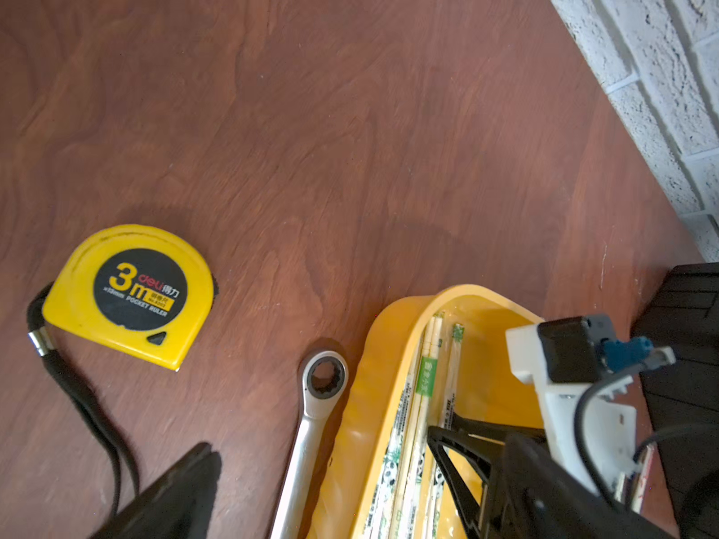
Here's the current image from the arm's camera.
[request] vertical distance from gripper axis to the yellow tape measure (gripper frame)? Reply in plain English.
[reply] The gripper's vertical error to the yellow tape measure, expressed in its own frame, is 2.2 cm up.
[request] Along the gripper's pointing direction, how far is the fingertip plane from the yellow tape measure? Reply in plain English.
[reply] To be level with the yellow tape measure, the gripper must still advance 5.3 cm.
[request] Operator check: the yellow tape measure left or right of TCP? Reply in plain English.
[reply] With the gripper as reference, the yellow tape measure sits to the left.
